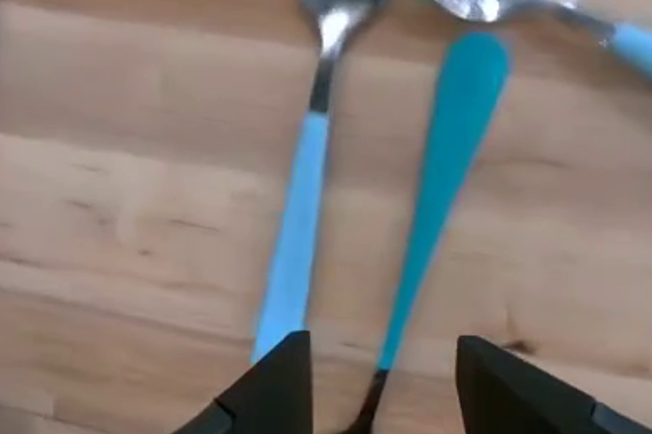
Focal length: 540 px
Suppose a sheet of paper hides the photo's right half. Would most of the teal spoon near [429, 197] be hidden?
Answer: yes
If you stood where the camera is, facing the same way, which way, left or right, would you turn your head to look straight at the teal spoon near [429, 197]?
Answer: right
